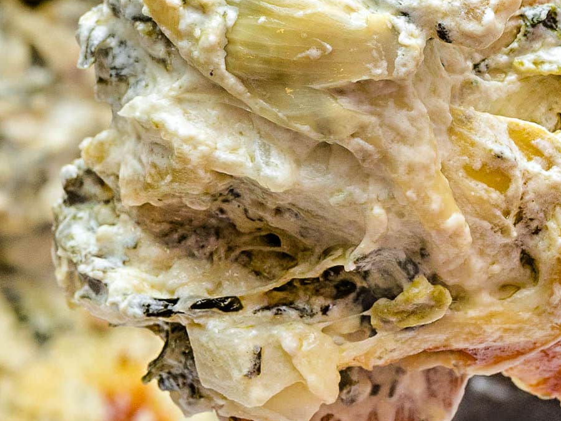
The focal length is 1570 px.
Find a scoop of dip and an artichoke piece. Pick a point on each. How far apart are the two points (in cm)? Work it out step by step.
Scoop of dip: pixel (348, 99), depth ≈ 22.6 cm
Artichoke piece: pixel (305, 32), depth ≈ 22.2 cm
Offset across the image ≈ 1.1 cm
Depth offset = 22.6 - 22.2 = 0.4 cm
Distance = sqrt(offset across the image^2 + depth offset^2) = sqrt(1.1^2 + 0.4^2) = 1.2 cm
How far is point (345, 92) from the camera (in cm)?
22.6
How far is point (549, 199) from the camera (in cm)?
23.8
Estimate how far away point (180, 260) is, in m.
0.248
